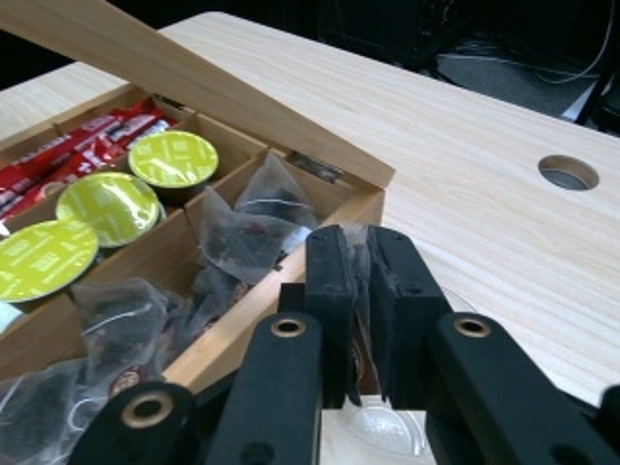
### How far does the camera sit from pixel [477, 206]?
approx. 0.338 metres

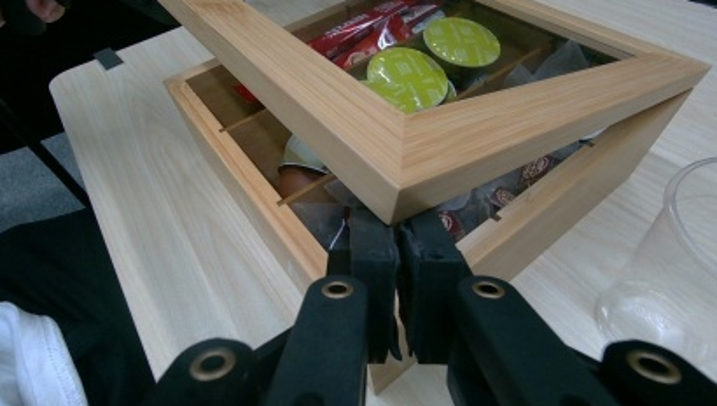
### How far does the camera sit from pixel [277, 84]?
approx. 0.129 metres

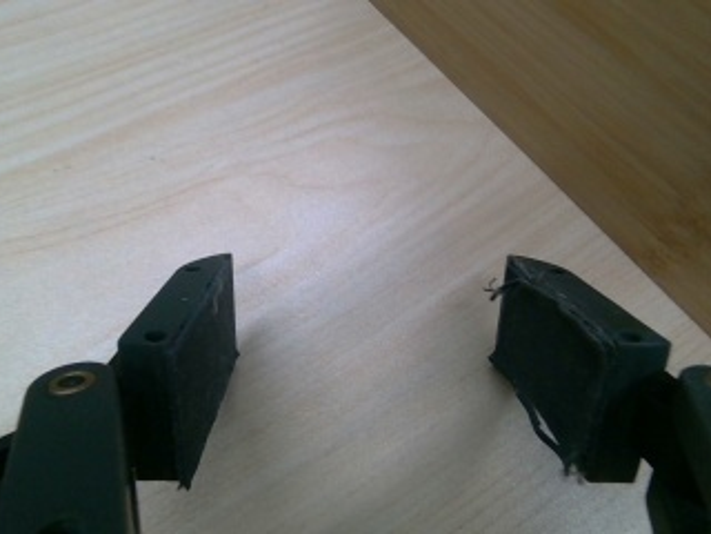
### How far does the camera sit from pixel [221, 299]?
approx. 0.083 metres

